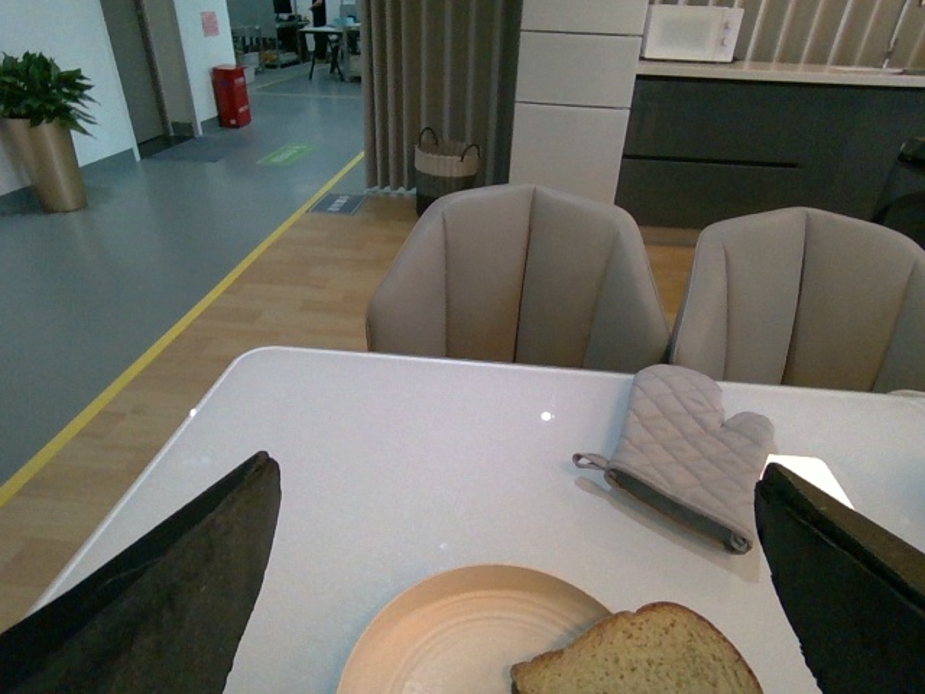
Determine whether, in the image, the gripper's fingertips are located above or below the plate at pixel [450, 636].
Above

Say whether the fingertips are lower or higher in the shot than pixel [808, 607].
Higher

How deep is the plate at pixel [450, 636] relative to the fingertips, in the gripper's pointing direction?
19.6 cm

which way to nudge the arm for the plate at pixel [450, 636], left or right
Left

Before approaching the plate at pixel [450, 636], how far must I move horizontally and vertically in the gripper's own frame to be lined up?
1.7 cm to the left, 33.7 cm down

